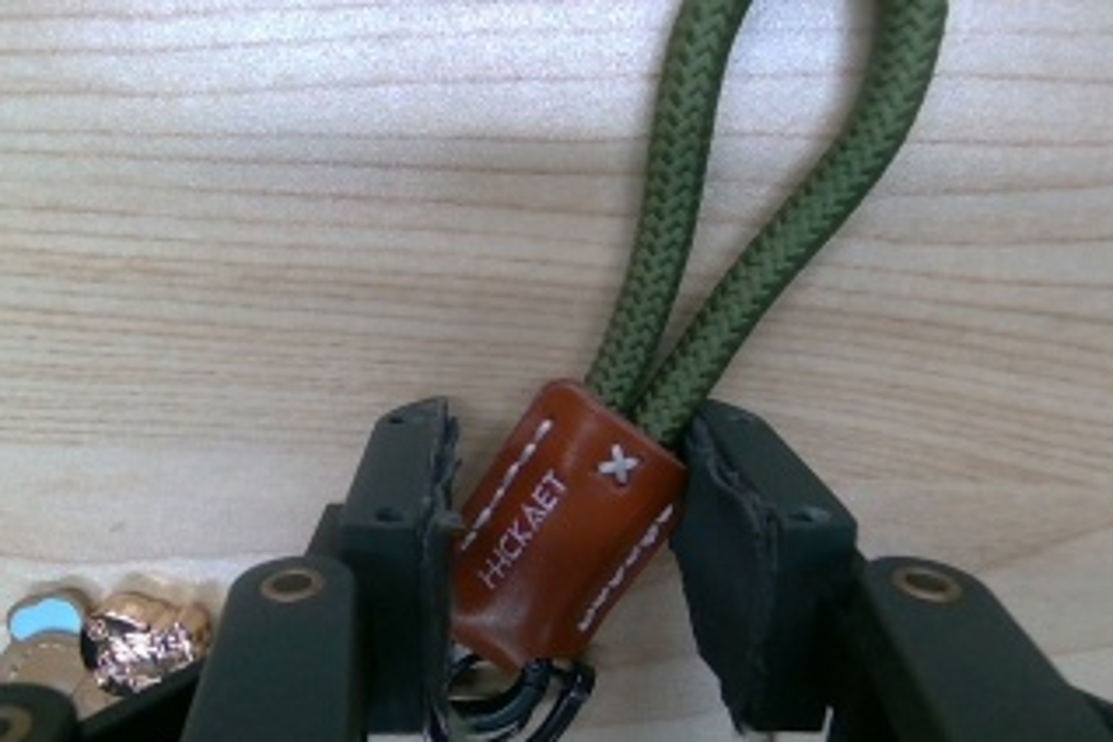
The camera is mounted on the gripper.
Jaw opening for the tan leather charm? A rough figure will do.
About 2 cm across.
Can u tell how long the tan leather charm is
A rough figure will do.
That's around 3 cm.
